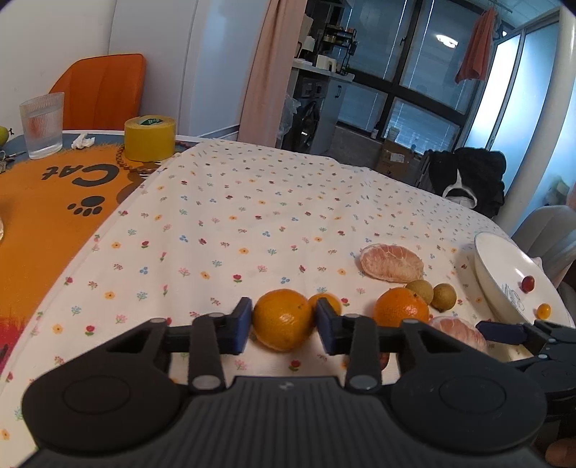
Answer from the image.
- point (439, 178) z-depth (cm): 105.7
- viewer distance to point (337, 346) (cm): 10.3
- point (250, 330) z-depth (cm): 16.5
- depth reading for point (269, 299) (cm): 14.6
